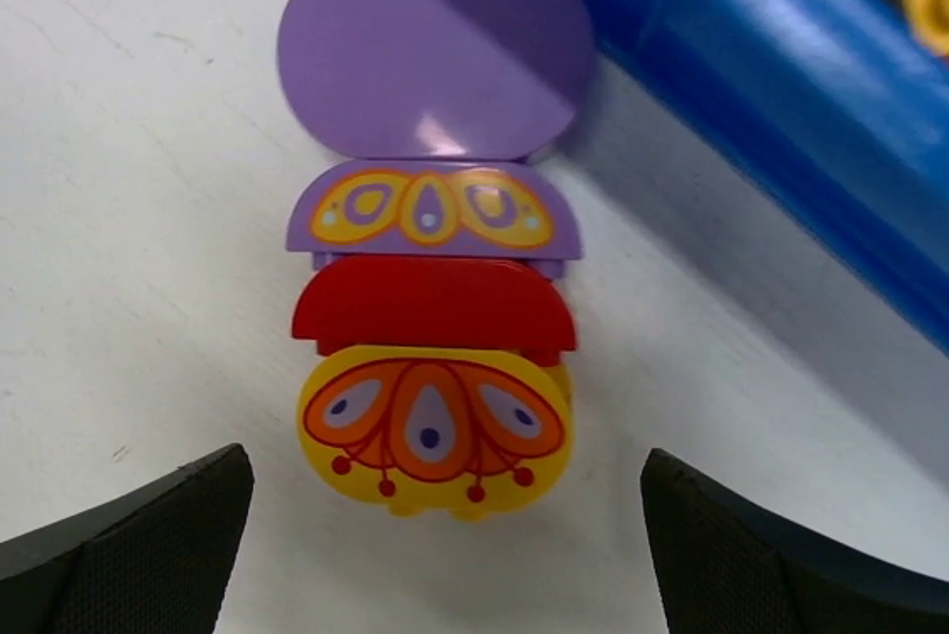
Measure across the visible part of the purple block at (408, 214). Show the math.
Physical span: about 5.9 cm
Edges: (293, 209), (575, 222)
Span in the image = sqrt((575 - 293)^2 + (222 - 209)^2) = 282 px
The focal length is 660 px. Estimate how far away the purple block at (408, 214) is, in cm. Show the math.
Depth = focal length * physical span / span in the image = 660 * 5.9 / 282 = 13.8 cm
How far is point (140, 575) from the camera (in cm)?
10.2
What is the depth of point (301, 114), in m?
0.135
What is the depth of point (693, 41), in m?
0.108
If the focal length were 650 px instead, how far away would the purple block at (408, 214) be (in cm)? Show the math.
Depth = focal length * physical span / span in the image = 650 * 5.9 / 282 = 13.6 cm
